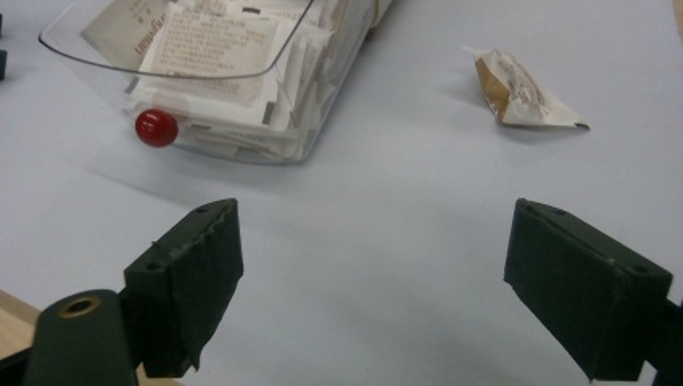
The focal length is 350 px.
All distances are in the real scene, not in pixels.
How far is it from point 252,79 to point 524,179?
131mm

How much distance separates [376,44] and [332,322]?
0.184 metres

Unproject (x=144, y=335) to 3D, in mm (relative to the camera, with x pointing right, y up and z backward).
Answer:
(-36, -27, -64)

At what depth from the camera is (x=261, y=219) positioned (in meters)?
0.163

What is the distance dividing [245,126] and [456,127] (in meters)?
0.107

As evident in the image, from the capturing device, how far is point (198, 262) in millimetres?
72

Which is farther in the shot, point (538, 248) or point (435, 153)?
point (435, 153)

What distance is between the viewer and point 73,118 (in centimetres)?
22.0

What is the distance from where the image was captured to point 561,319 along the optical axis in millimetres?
75

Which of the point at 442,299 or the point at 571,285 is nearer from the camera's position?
the point at 571,285

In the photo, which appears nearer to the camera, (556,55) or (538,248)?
(538,248)

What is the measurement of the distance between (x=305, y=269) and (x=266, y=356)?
0.118 ft

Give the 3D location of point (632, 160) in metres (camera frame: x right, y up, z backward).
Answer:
(0.137, 0.015, -0.163)

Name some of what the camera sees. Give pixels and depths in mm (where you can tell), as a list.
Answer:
- round red knob (155, 127): 150 mm
- clear tray (97, 61)

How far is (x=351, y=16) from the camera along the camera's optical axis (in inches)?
7.16

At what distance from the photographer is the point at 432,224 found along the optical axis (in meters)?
0.152

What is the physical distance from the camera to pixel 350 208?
16.1 cm

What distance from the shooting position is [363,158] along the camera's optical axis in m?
0.177
